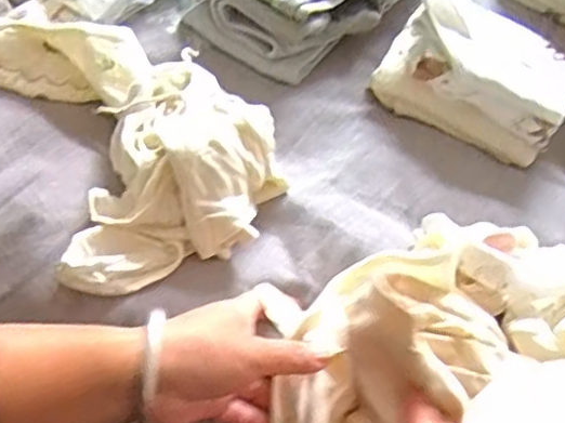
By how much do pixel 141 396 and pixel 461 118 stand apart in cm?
36.9

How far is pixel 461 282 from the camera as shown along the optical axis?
1.566 feet

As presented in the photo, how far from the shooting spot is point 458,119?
0.596 meters

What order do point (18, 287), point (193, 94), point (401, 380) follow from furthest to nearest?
point (193, 94), point (18, 287), point (401, 380)

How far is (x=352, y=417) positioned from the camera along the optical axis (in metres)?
0.434

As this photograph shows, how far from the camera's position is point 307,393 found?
0.422 m

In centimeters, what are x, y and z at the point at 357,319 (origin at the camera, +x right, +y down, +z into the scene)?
(4.4, 6.3, 41.6)

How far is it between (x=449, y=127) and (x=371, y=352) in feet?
0.861

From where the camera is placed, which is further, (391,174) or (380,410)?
(391,174)

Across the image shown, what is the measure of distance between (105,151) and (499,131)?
0.318 meters

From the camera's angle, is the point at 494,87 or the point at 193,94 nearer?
the point at 193,94

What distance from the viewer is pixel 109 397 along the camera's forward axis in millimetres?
345

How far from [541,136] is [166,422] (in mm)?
387

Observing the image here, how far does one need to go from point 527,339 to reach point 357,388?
12.1 cm

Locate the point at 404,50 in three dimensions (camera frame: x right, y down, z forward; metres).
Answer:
(0.105, -0.140, 0.615)

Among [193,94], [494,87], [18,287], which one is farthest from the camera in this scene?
[494,87]

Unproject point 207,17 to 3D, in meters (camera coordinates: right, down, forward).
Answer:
(-0.065, -0.168, 0.610)

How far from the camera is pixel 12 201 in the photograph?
47.7 cm

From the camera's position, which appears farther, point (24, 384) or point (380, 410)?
point (380, 410)

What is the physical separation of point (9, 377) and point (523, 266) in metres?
0.324

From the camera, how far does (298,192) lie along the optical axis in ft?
1.749

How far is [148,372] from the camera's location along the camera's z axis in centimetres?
34.9

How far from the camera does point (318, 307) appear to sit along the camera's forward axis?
1.456 feet
